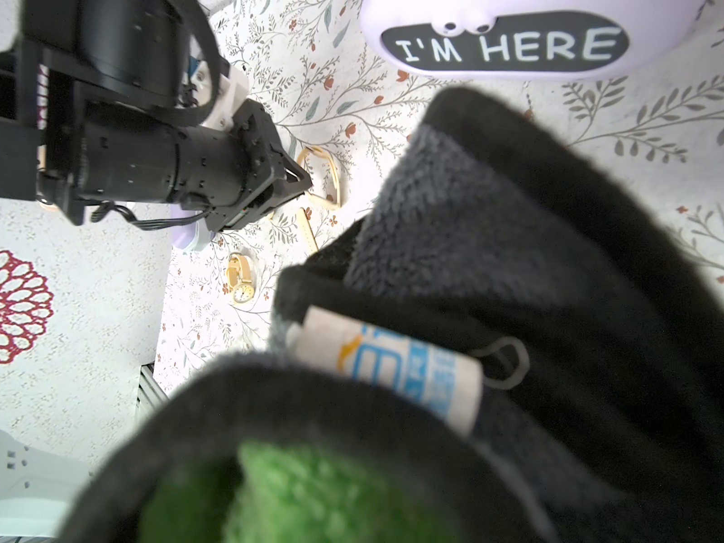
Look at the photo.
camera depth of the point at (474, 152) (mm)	62
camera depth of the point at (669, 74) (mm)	195
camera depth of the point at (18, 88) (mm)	122
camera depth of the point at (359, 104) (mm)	333
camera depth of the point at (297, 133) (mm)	392
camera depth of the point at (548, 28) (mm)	173
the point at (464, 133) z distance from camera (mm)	62
